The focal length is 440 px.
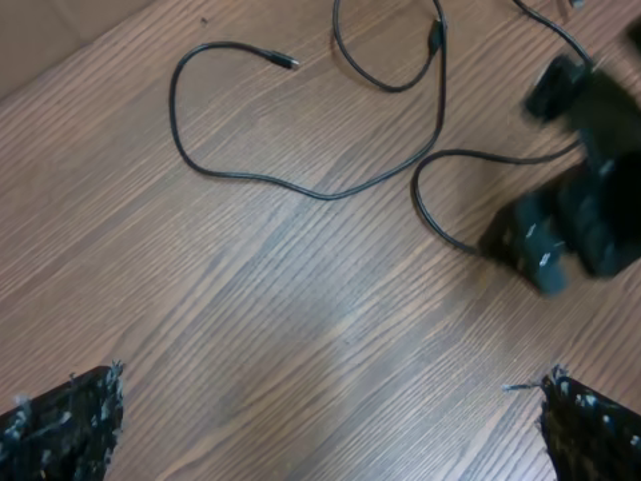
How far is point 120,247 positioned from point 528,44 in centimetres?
47.9

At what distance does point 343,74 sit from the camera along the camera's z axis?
1.493 ft

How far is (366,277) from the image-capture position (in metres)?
0.42

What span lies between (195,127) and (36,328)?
23.6 cm

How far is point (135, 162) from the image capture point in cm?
42.9

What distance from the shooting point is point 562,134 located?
454mm

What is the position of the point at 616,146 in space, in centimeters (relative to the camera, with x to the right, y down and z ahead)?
(18.1, -5.8, 25.6)

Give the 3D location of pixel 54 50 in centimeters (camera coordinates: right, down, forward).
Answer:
(-26.1, -18.7, 43.2)

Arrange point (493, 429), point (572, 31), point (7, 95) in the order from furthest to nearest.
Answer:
point (572, 31)
point (7, 95)
point (493, 429)

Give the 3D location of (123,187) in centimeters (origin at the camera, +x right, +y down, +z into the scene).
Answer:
(-18.9, -5.1, 42.4)

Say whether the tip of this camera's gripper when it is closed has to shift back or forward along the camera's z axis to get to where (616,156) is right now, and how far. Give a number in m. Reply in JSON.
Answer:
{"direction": "forward", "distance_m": 0.157}

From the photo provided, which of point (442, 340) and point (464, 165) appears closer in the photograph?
point (442, 340)

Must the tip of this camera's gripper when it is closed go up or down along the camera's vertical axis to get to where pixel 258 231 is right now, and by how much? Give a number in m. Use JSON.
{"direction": "up", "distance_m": 0.042}

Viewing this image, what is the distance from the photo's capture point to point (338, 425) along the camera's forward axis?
1.287 feet

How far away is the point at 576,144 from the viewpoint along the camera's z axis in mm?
450

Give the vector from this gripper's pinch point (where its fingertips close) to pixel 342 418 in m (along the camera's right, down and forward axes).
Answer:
(0.017, 0.128, 0.298)

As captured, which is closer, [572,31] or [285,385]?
[285,385]

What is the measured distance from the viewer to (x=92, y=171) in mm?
426

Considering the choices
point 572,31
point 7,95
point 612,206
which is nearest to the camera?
point 612,206

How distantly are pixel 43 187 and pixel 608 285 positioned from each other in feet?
1.85

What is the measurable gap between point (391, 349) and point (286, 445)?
0.420 feet

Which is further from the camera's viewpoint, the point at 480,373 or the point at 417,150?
the point at 417,150

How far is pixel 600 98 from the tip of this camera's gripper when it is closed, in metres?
0.27

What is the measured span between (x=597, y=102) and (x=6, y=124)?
1.667ft

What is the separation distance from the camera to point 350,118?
44.7cm

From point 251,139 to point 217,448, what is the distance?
0.29m

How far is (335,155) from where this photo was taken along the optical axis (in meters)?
0.44
